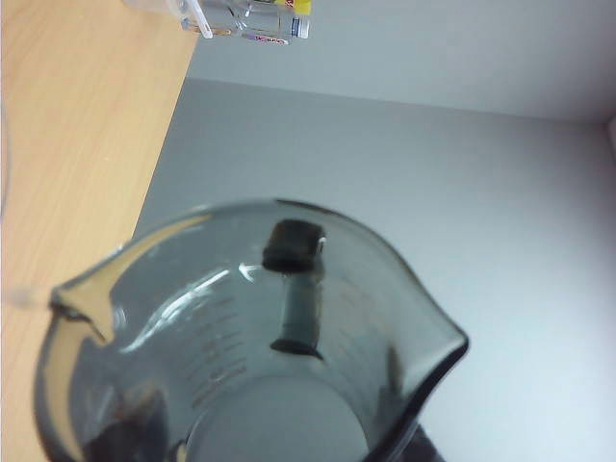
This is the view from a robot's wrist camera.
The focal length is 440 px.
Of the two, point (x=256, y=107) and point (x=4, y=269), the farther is point (x=256, y=107).
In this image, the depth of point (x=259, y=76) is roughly 7.4 ft.
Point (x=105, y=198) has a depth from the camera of 1.9 ft.
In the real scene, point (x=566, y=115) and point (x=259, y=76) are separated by 5.1 ft, point to point.
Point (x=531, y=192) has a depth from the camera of 6.5 ft.
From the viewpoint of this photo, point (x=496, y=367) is 5.2 ft away.
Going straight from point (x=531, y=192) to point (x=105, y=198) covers 6.2 ft.
